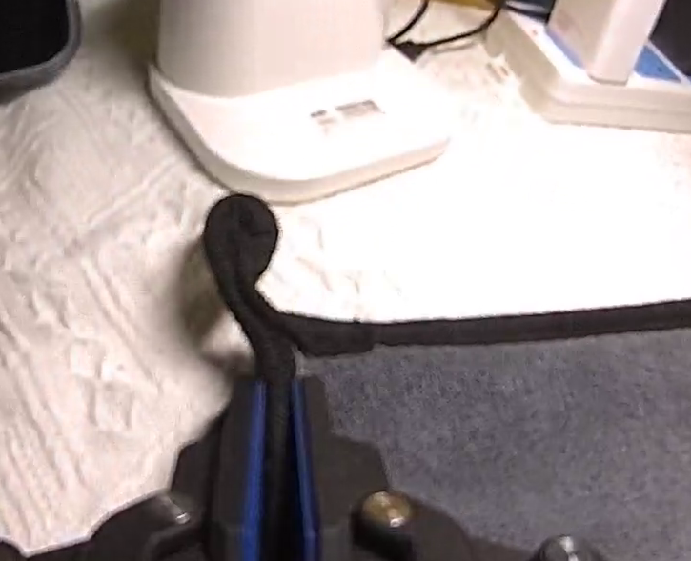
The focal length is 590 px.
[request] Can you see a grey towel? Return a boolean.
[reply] true
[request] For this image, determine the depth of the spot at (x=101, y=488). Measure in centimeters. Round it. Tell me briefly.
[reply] Around 11 centimeters.
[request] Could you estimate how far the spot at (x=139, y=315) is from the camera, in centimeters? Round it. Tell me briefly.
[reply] The camera is 14 centimeters from the spot at (x=139, y=315).
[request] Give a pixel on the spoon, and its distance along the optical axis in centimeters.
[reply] I can't answer that: there isn't a spoon in the photo.
